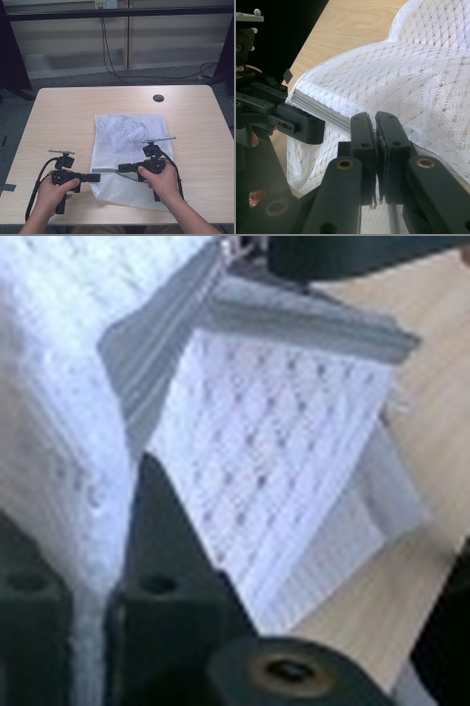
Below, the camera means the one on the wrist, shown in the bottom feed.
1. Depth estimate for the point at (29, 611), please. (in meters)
Roughly 0.08 meters.
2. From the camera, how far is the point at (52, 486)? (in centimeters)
Roughly 9 centimeters.
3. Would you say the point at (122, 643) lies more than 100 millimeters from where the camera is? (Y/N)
N.
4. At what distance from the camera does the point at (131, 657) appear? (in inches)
Roughly 3 inches.
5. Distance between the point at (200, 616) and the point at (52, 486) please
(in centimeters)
Roughly 2 centimeters.
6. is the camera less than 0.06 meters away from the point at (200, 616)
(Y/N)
N.
